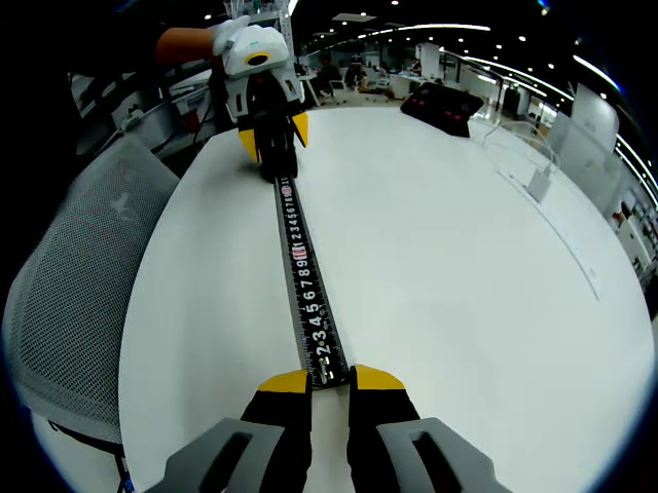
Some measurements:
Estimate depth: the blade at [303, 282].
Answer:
161mm
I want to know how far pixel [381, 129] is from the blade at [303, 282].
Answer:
371mm
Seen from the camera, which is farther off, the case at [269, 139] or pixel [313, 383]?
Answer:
The case at [269, 139]
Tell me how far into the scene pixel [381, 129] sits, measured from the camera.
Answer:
370mm
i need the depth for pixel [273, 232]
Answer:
206mm
